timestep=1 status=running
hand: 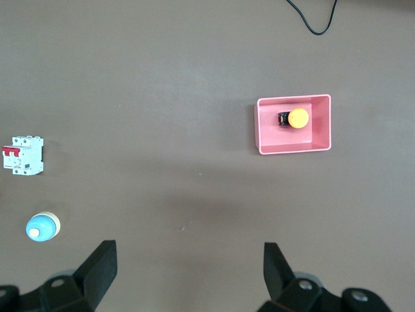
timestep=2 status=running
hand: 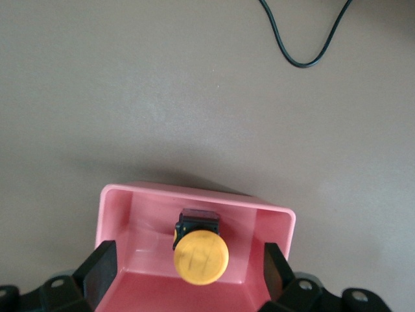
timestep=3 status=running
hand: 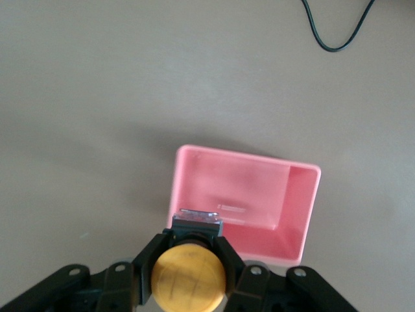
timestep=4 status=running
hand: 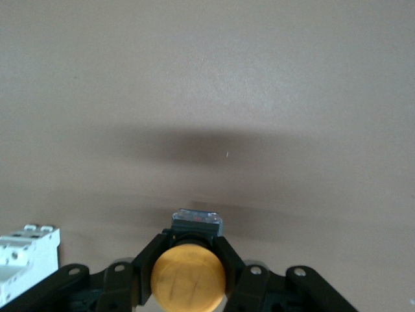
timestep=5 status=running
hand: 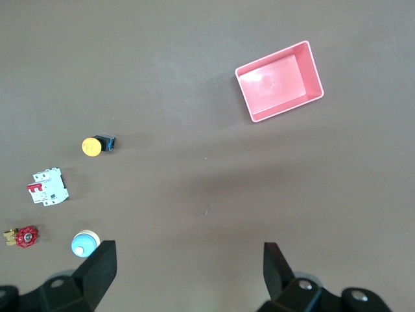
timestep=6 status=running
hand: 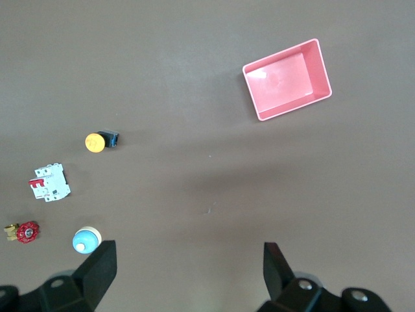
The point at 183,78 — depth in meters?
0.537

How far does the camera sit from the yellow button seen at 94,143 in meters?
0.495

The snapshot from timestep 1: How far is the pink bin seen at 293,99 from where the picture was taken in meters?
0.506

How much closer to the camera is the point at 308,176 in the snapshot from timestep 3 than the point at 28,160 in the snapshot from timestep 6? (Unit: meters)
0.314

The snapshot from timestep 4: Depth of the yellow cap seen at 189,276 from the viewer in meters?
0.124

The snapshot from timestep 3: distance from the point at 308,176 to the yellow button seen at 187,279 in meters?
0.198

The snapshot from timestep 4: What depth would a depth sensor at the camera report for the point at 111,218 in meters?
0.241

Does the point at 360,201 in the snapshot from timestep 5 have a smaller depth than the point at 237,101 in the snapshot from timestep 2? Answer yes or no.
no

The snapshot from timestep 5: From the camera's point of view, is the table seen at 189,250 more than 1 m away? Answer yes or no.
no

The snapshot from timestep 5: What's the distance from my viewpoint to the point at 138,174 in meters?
0.593

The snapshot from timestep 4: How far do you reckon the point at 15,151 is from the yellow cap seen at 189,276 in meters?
0.216

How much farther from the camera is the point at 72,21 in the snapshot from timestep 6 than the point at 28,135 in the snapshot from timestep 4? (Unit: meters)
0.288

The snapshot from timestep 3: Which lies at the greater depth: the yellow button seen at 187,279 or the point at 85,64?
point at 85,64

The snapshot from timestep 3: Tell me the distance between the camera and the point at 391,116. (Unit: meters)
0.310

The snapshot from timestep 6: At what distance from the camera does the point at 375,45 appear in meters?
0.509

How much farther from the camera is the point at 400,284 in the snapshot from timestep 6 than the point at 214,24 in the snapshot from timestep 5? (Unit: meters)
0.106

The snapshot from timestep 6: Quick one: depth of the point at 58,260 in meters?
0.647

